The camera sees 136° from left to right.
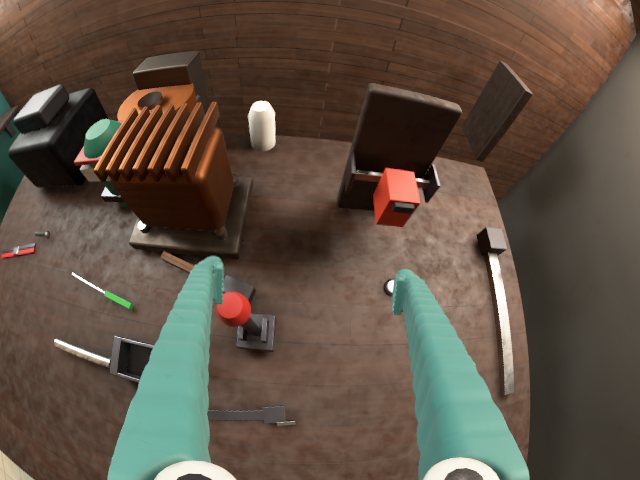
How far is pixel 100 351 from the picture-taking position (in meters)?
0.612

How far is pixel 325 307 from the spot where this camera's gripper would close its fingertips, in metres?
0.504

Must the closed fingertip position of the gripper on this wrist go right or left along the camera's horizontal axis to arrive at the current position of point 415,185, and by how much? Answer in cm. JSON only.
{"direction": "right", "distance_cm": 25.1}

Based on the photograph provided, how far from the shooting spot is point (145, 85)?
0.795 meters

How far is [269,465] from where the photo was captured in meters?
0.551

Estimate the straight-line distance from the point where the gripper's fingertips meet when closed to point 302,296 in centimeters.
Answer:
50.3

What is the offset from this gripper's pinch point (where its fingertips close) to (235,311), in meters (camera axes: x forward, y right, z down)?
(0.076, -0.112, 0.056)

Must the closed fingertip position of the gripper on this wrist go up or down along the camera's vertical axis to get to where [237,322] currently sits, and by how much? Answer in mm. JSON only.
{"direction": "down", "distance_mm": 76}

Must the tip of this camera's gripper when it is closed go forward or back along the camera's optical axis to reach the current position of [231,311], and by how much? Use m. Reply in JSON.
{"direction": "forward", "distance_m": 0.074}

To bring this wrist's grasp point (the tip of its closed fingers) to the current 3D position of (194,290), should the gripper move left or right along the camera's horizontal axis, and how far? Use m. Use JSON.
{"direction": "left", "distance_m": 0.078}

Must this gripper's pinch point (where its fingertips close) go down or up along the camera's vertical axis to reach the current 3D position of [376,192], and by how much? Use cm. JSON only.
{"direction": "up", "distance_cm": 18.0}

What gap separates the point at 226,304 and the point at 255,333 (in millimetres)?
278

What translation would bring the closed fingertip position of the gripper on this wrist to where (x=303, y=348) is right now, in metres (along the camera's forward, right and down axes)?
(0.419, -0.034, 0.257)

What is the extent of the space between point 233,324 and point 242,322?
1.5cm

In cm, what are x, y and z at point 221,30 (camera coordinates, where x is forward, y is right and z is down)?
(91.7, -45.3, -96.4)

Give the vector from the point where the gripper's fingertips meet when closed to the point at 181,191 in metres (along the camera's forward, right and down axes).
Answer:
(0.290, -0.324, -0.168)

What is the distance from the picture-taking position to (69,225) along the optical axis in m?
0.779

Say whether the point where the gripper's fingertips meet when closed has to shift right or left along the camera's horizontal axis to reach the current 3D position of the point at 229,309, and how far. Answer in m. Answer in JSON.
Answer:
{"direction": "left", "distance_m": 0.121}

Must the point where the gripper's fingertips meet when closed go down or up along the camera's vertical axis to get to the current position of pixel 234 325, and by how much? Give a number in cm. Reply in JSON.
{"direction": "down", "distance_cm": 8.4}
